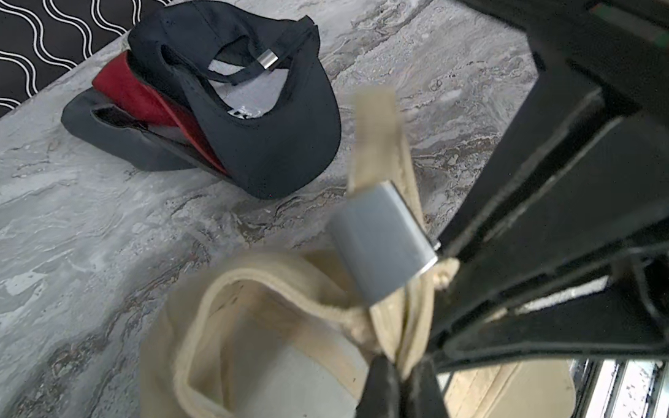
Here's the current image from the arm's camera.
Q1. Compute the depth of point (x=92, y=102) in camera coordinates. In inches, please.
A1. Point (x=92, y=102) sits about 19.2 inches away.

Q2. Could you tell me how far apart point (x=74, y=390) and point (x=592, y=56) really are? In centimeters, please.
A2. approx 46.8 centimeters

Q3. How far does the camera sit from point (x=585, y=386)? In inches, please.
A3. Looks like 13.7 inches.

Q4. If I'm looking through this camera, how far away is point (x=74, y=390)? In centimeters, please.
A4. Close to 42.2 centimeters.

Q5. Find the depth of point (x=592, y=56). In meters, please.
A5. Its depth is about 0.097 meters.

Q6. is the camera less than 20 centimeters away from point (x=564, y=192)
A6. yes

